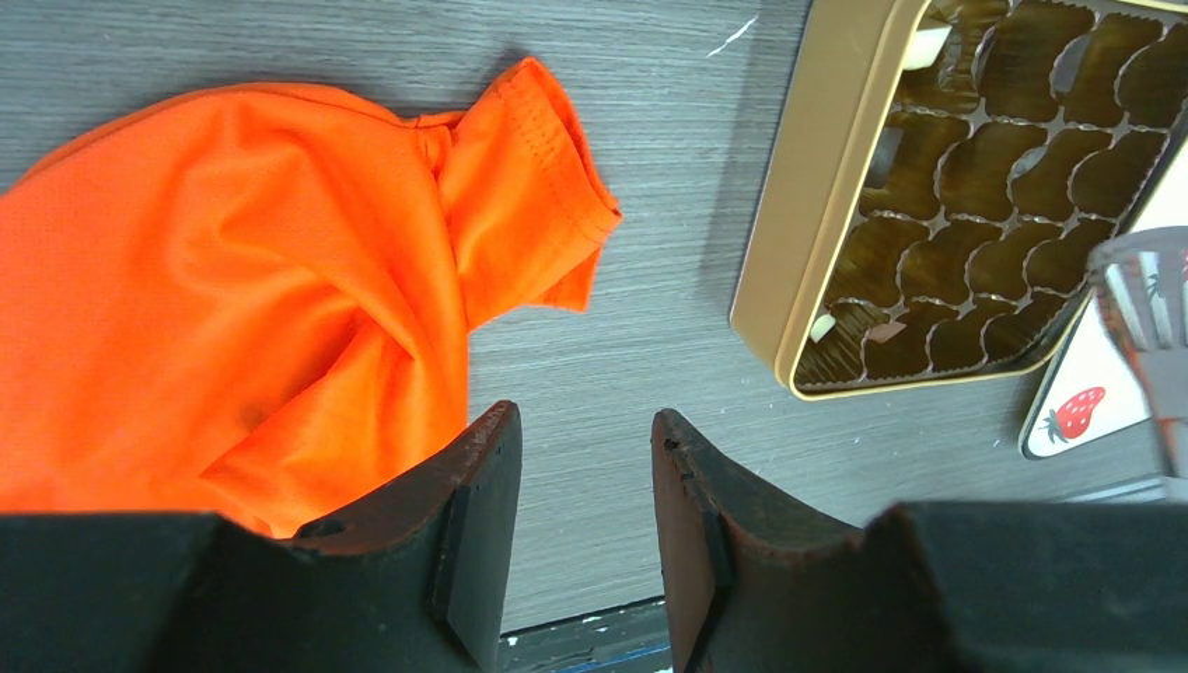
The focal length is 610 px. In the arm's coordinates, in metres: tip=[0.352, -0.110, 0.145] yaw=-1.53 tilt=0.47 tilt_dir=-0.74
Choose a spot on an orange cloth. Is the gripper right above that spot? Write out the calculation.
Orange cloth: at (265, 244)
Where the gripper would land: (494, 251)
Gap right in the image ~ -0.078 m
Gap up in the image ~ 0.014 m
Image right, in the arm's axes = (cos(yaw), sin(yaw)) = (cos(-1.53), sin(-1.53)) = (0.041, -0.999)
Image up, in the arm's axes = (-sin(yaw), cos(yaw)) = (0.999, 0.041)
Move = gap right * image right + gap up * image up = -0.078 * (0.041, -0.999) + 0.014 * (0.999, 0.041) = (0.011, 0.078) m
Goal = tip + move = (0.352, -0.110) + (0.011, 0.078) = (0.363, -0.032) m
Distance to move = sqrt(0.011**2 + 0.078**2) = 0.079 m
Lined up (within 0.02 m)? 0.079 >= 0.02, so no
